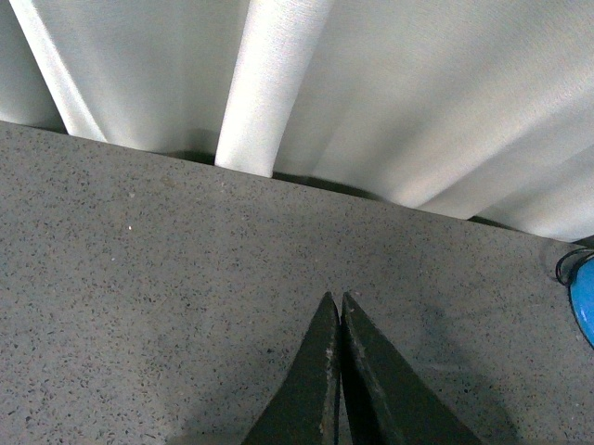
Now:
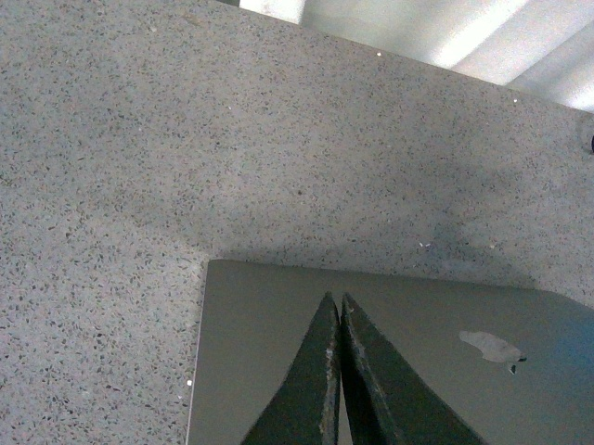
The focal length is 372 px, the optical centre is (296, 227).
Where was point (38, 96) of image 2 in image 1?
[15, 271]
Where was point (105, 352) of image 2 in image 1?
out of view
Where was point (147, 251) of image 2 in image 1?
[109, 430]
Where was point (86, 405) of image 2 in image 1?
out of view
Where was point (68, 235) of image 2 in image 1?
[28, 419]
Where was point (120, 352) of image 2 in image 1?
out of view
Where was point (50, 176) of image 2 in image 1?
[17, 354]
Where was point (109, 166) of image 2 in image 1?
[79, 338]
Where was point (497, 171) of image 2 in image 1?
[466, 307]
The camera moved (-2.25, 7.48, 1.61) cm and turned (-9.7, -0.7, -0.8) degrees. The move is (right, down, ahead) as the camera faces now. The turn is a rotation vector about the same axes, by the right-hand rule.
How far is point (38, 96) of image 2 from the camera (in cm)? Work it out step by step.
Same point in image 1: (15, 271)
Lens distortion: small
Without the rotation = (15, 271) rotated by (9.7, 0.7, 0.8) degrees = (23, 204)
Shift in y = 204 - 96 = 108 px
Pixels from centre = 204 - 227 = -23 px
Depth = (focal length · move down - pixels from centre · move ahead) / shift = (372 · 7.48 - (-23) · 1.61) / 108 = (2782.56 - (-37.03)) / 108 = 2819.59 / 108 = 26.1 cm
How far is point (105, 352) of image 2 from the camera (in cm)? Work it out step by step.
Same point in image 1: out of view, so can't triangulate
Depth by eye ≈ 23.0 cm
